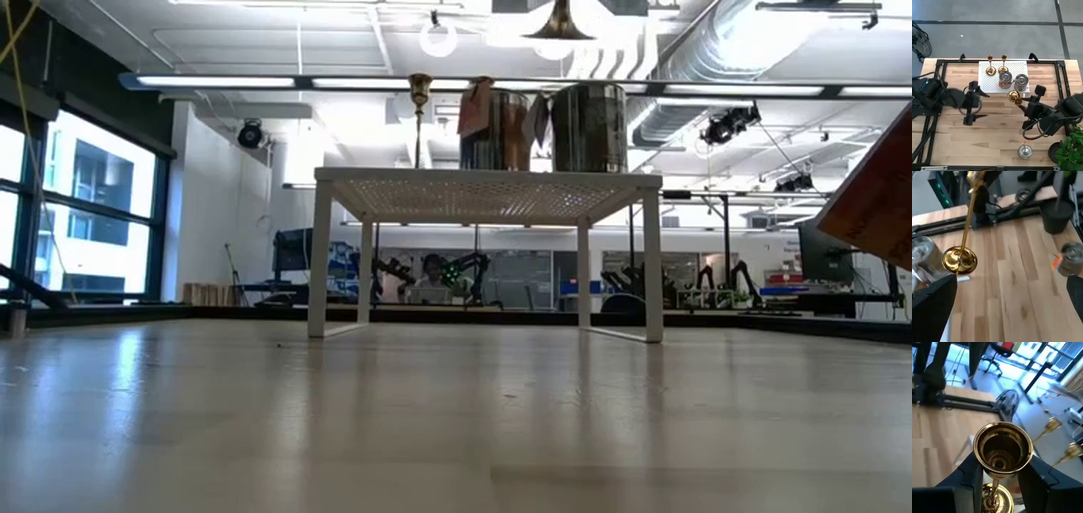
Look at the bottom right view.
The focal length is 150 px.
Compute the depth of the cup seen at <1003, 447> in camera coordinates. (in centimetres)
Estimated at 10.3 cm.
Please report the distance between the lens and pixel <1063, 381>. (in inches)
Somewhere near 219.1 in.
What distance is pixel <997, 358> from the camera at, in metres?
Around 3.743 m.
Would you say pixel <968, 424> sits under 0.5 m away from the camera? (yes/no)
no
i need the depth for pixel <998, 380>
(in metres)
Close to 3.364 m.
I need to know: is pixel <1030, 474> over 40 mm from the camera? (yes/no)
yes
